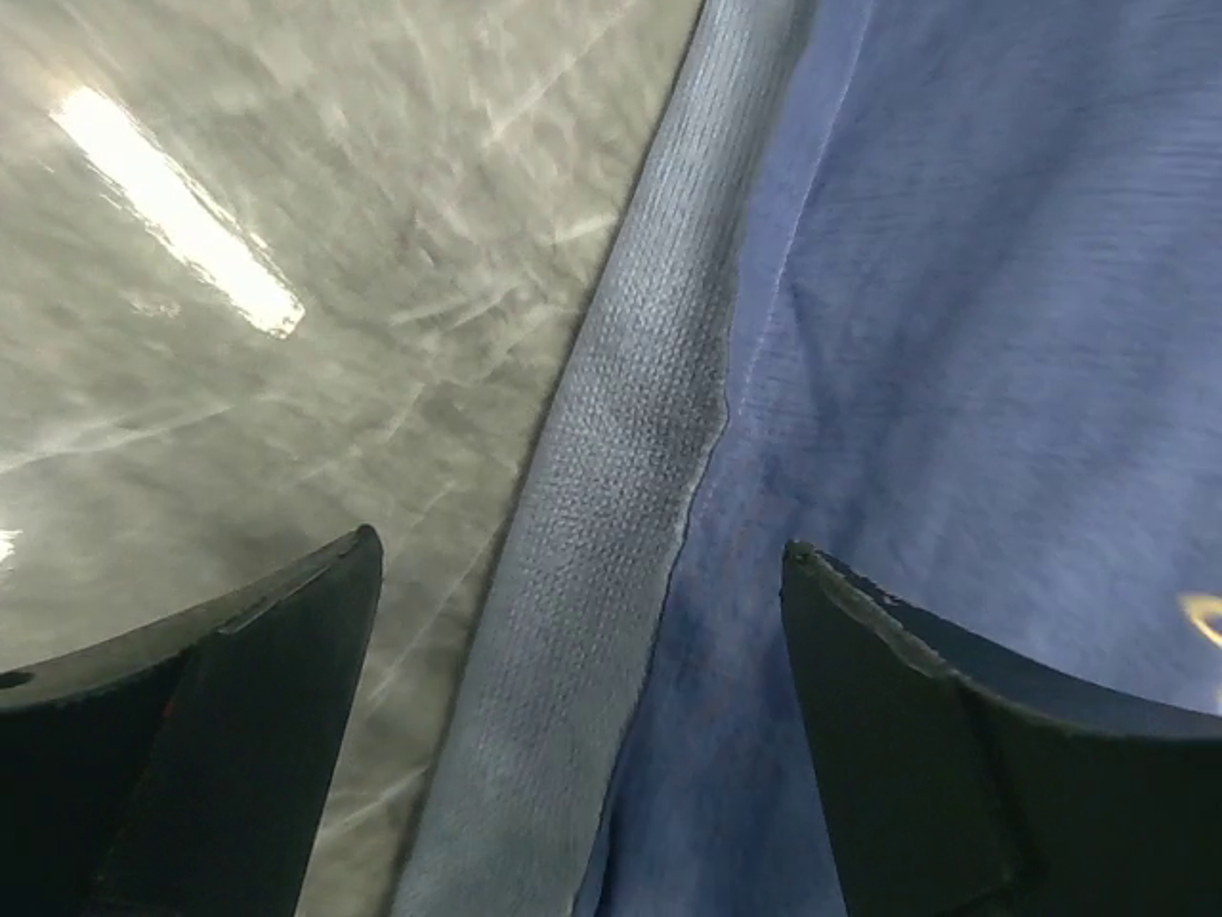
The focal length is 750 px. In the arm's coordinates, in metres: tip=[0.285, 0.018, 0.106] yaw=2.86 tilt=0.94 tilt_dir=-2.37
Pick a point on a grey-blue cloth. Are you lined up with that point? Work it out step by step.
Grey-blue cloth: at (974, 381)
Where the gripper would land if it went straight down: (418, 495)
Error right in the image ≈ 0.091 m
Error up in the image ≈ 0.035 m
Image right, in the arm's axes = (cos(yaw), sin(yaw)) = (cos(2.86), sin(2.86)) = (-0.961, 0.278)
Image up, in the arm's axes = (-sin(yaw), cos(yaw)) = (-0.278, -0.961)
Move = error right × image right + error up × image up = 0.091 × (-0.961, 0.278) + 0.035 × (-0.278, -0.961) = (-0.097, -0.008) m
Goal = tip + move = (0.285, 0.018) + (-0.097, -0.008) = (0.188, 0.010) m
Distance to move = √((-0.097)² + (-0.008)²) = 0.097 m
Lined up (within 0.02 m)? 0.097 ≥ 0.02, so no
